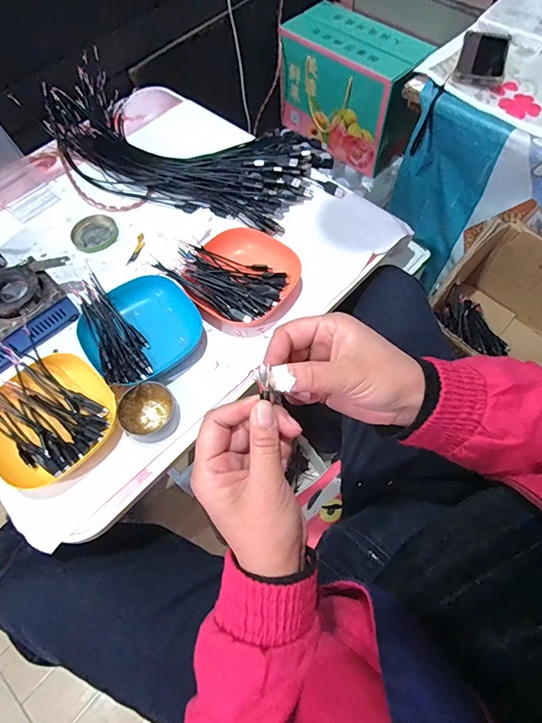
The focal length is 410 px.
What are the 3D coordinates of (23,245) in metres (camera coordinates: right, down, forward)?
(-0.371, -0.173, 0.608)

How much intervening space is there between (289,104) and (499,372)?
101.2cm

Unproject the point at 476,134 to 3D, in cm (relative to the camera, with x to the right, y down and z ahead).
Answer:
(34.2, -37.8, 67.5)

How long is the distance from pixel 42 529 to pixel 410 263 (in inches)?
33.91

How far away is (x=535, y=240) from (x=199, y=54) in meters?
0.782

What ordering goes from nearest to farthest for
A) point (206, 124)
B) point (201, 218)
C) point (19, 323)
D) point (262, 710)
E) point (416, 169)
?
point (262, 710), point (19, 323), point (201, 218), point (206, 124), point (416, 169)

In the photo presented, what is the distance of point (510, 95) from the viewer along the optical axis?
676mm

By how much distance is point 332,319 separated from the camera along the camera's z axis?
0.301 metres

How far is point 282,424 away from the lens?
284 millimetres

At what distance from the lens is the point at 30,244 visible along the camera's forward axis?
23.89 inches

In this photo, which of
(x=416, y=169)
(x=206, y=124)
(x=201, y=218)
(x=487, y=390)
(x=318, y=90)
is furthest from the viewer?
(x=318, y=90)

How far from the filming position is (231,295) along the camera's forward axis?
1.672 ft

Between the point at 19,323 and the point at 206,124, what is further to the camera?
the point at 206,124

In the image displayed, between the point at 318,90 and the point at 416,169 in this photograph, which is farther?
the point at 318,90

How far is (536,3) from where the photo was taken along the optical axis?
2.497 feet

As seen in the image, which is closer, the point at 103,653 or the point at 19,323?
the point at 103,653

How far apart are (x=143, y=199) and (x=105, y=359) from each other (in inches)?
11.65

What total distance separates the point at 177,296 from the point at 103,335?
104 mm

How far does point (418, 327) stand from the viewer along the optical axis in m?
0.548

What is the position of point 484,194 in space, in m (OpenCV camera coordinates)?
(0.397, -0.310, 0.755)

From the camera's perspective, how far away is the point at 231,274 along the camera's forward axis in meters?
0.541

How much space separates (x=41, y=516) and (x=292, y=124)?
1089 millimetres

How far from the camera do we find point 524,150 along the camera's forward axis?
0.643 m
